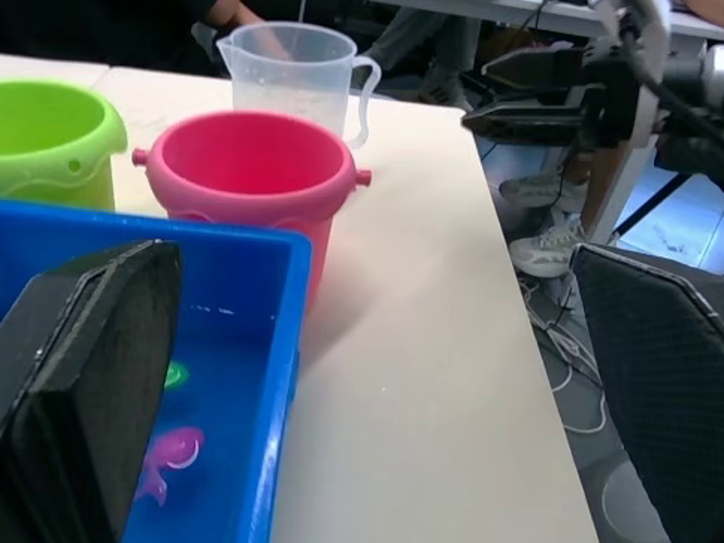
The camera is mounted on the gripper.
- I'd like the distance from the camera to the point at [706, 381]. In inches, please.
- Estimated at 2.7 inches.
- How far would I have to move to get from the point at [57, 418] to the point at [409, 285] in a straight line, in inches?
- I get 13.9 inches.
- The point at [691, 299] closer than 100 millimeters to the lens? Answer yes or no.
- yes
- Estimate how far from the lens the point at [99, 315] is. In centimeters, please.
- Close to 6.4 centimeters.
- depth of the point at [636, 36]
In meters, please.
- It's 0.350 meters away.
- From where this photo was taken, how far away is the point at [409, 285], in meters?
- 0.404 meters or so.
